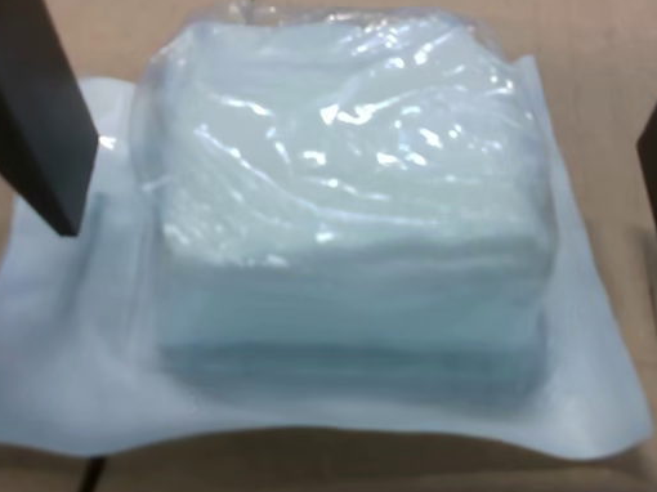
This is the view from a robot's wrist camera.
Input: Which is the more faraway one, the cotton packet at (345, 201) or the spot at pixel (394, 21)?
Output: The spot at pixel (394, 21)
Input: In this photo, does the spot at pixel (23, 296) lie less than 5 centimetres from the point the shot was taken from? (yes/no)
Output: No
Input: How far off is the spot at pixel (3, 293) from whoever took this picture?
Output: Approx. 11.2 centimetres
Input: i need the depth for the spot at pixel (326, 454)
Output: Approx. 10.0 centimetres
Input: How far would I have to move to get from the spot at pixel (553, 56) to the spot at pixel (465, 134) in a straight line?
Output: Approx. 6.7 centimetres
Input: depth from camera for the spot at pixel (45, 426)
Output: Approx. 9.8 centimetres
